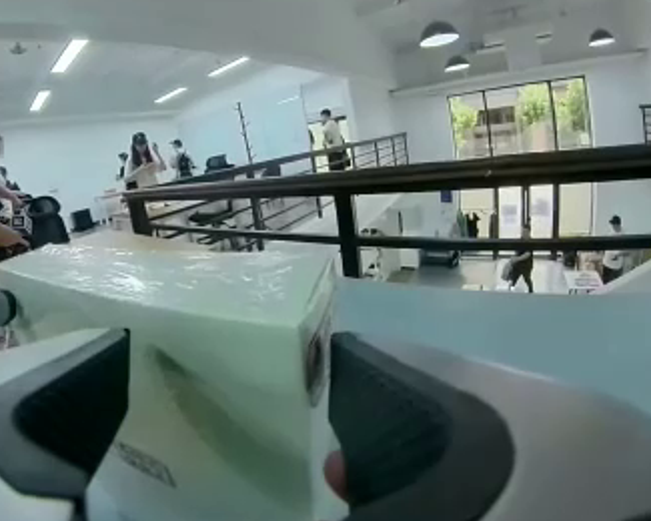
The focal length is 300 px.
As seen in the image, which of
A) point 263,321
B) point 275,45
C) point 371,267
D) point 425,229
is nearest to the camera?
point 263,321

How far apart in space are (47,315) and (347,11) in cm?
616.3

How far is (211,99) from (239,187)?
4.964 metres

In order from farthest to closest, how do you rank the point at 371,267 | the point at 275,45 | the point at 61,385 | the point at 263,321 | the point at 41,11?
the point at 371,267 > the point at 275,45 > the point at 41,11 > the point at 263,321 > the point at 61,385

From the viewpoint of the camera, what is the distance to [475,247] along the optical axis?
90.9 centimetres

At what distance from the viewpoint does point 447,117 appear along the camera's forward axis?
247.27 inches

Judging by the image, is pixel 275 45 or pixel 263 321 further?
pixel 275 45

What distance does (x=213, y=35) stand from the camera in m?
2.071

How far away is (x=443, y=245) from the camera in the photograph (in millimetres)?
955

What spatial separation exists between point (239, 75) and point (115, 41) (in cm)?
408.6

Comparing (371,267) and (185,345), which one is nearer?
(185,345)

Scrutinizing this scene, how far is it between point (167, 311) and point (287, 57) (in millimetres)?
3890

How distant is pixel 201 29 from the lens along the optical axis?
1.940 metres

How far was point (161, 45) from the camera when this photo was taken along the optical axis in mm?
1687

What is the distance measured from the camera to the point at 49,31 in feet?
3.098

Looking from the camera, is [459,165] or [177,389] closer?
[177,389]

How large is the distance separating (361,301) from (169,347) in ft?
2.163

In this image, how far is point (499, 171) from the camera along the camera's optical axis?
2.554ft

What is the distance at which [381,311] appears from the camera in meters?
0.702

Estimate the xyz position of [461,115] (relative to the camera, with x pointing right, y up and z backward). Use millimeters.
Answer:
(3192, 3007, -6305)

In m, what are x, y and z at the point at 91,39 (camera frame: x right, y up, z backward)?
(-1.495, 1.447, -1.225)

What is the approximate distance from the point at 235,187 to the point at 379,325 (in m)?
0.866

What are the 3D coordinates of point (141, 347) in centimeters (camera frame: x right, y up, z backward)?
(-7.2, -4.0, -10.9)
